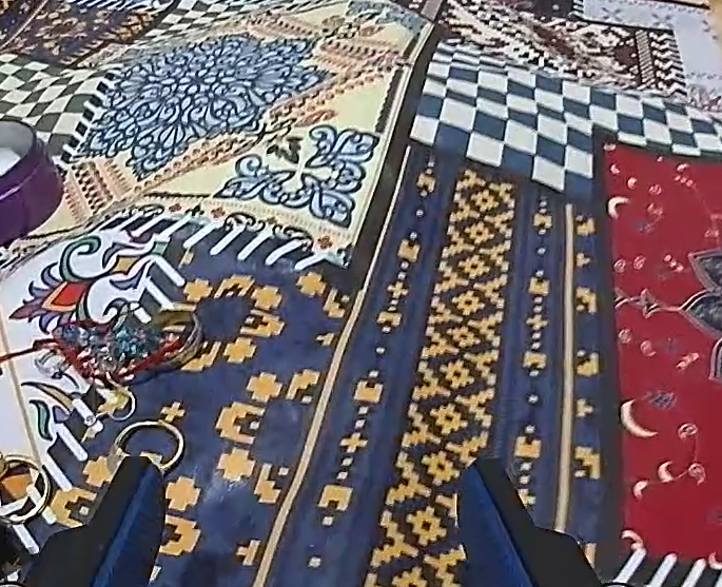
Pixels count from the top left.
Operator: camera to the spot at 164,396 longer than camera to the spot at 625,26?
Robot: no
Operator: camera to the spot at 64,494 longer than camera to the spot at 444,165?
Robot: no
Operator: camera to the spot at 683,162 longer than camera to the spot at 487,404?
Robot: yes
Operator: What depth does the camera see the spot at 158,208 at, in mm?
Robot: ~233 mm
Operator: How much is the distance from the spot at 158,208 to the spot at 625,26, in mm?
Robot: ~483 mm
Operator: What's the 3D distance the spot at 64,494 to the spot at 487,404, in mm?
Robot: ~122 mm
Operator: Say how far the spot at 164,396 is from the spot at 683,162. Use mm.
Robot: ~258 mm
